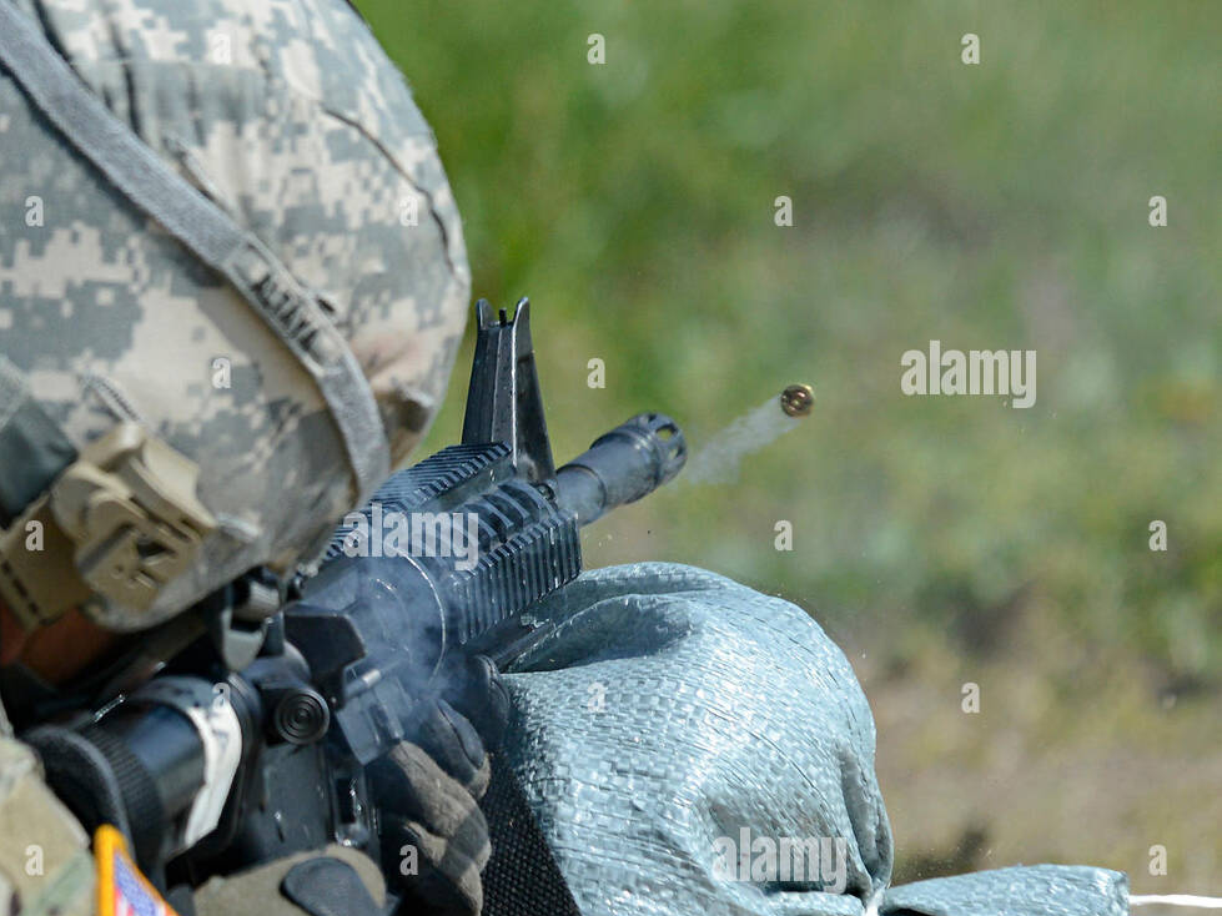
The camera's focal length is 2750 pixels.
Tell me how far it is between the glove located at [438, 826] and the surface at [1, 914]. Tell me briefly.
Roughly 34.9 cm.
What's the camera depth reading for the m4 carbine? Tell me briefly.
It's about 113.2 cm away.
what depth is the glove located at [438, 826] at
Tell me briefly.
I'd say 114.7 cm.
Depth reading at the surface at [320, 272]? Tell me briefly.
Roughly 95.4 cm from the viewpoint.
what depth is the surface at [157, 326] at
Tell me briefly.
The camera is 92.7 cm from the surface at [157, 326].
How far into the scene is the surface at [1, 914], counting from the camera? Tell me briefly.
I'd estimate 82.4 cm.
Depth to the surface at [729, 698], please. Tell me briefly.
That's 124.5 cm.
